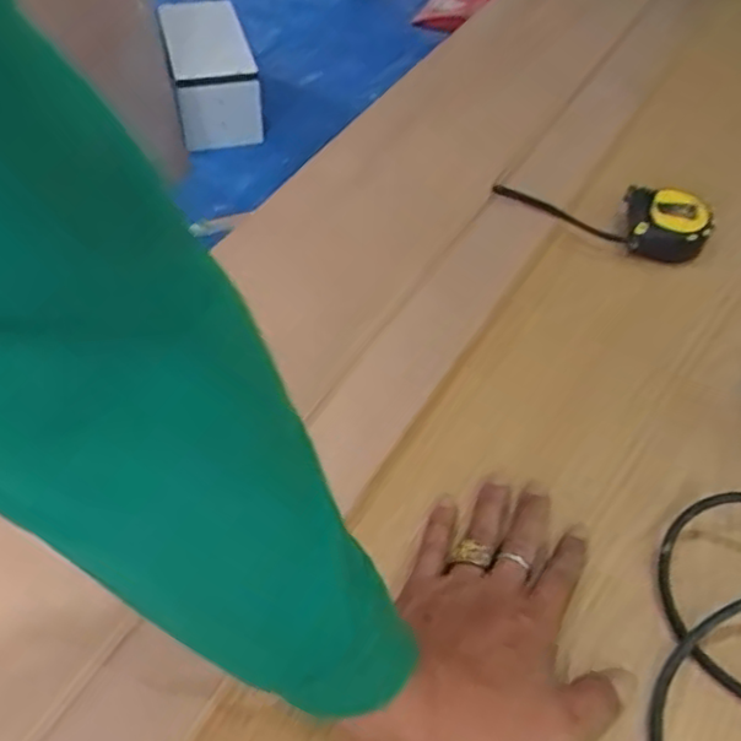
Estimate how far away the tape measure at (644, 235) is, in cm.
70.9
